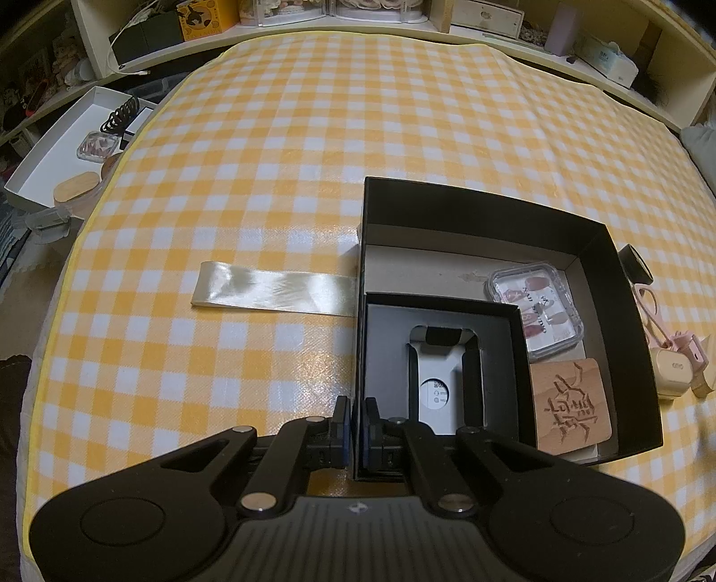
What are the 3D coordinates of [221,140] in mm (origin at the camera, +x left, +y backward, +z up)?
(141, -291, 195)

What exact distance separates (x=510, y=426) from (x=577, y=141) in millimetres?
431

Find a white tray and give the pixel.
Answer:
[58,170]

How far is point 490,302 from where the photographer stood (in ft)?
0.642

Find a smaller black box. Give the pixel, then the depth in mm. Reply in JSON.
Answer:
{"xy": [439, 302], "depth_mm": 197}

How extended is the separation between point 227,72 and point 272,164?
0.252 metres

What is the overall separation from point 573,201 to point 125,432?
0.479 m

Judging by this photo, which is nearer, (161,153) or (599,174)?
(161,153)

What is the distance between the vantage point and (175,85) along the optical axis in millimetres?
474

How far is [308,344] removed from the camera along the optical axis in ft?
0.733

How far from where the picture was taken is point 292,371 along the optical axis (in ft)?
0.708

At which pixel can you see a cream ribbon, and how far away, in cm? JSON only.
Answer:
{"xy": [273, 291], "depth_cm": 23.4}

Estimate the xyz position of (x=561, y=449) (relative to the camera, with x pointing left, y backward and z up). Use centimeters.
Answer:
(-13.6, -18.0, -8.1)

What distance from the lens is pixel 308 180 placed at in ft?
0.905

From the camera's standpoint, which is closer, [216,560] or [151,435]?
[216,560]

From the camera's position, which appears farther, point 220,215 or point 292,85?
point 292,85

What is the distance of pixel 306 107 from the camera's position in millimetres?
318

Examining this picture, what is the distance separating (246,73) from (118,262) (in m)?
0.327

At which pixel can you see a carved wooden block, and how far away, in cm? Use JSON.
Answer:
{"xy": [571, 403], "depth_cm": 19.3}

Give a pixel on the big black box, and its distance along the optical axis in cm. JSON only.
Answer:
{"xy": [470, 202], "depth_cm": 21.1}

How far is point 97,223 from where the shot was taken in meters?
0.240

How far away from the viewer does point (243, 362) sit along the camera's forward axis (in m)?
0.214
